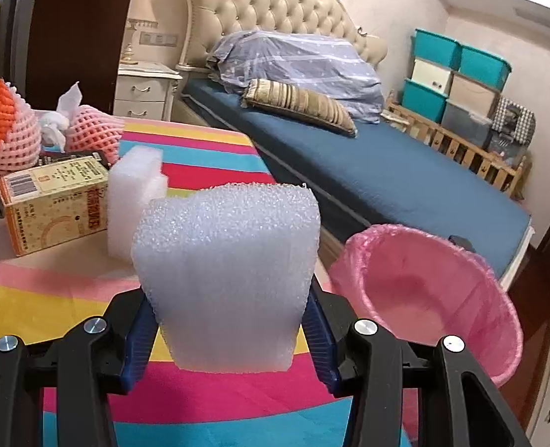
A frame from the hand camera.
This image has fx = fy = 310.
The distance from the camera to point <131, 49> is 159.5 centimeters.
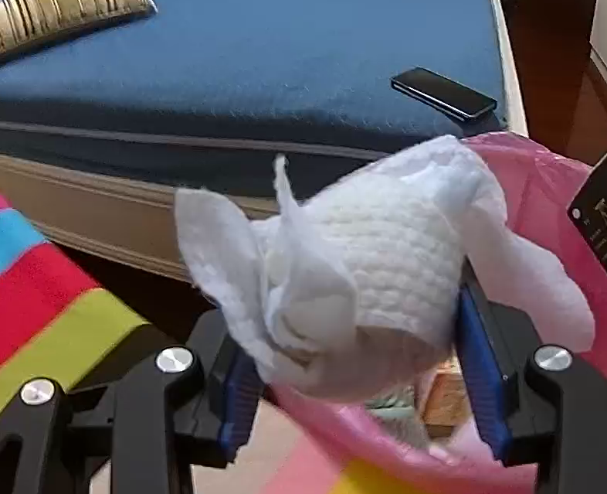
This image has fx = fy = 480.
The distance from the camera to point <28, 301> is 25.4 centimeters.
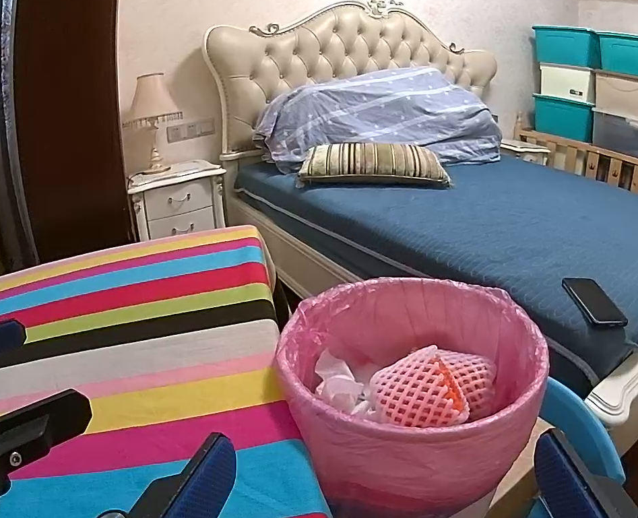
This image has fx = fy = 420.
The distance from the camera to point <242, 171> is 213.9 centimeters.
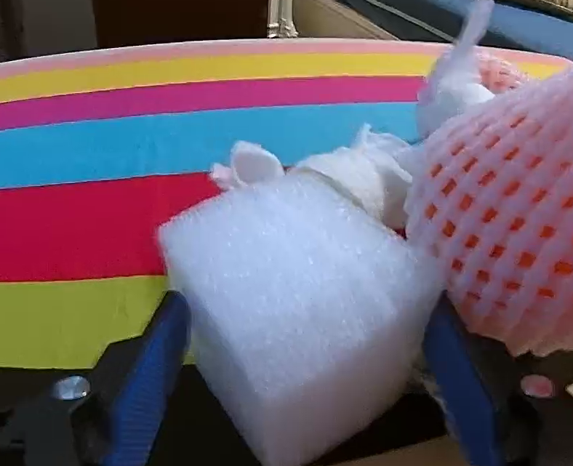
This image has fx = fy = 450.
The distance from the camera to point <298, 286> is 10.3 centimeters.
